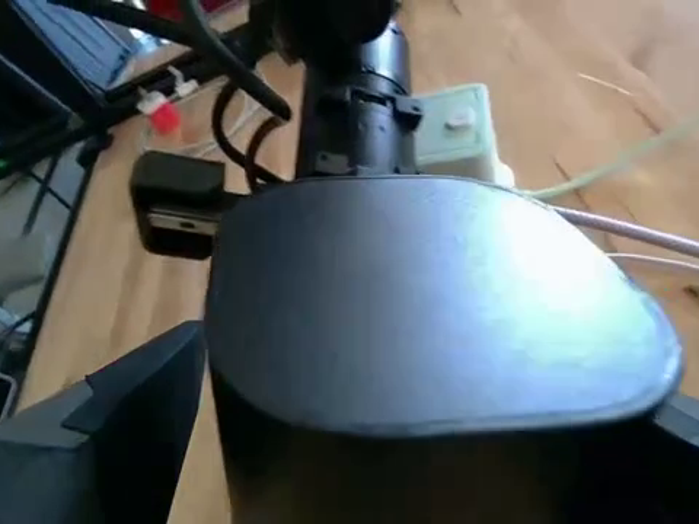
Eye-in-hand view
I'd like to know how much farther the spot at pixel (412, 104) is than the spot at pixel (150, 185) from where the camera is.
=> 46 millimetres
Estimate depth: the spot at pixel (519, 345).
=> 62 millimetres
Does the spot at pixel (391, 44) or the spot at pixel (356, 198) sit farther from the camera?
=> the spot at pixel (391, 44)
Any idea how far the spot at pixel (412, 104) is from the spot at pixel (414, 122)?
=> 8 millimetres
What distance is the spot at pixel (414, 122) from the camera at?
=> 210 millimetres
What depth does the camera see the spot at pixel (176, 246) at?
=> 205 millimetres
